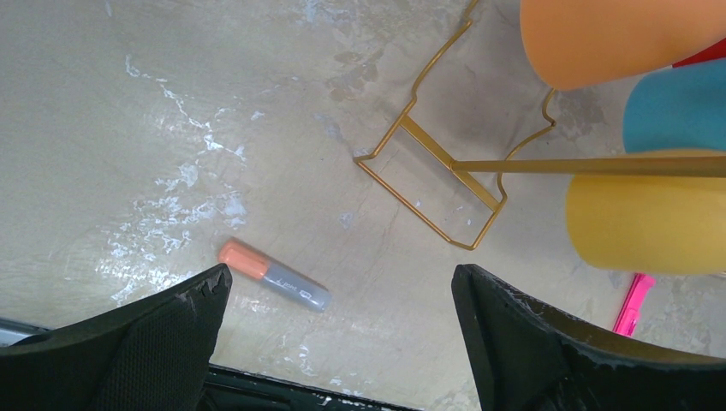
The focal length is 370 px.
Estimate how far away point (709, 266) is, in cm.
21.3
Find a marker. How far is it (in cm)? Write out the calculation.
Pixel: (265, 270)
Edge pixels: (222, 247), (328, 303)
Size in the image = √((328 - 222)² + (303 - 247)²) = 120 px
True size ≈ 11.8 cm
Depth = focal length × true size / size in the image = 370 × 11.8 / 120 = 36.4 cm
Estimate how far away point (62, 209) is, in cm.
30.3
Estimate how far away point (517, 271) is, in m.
0.466
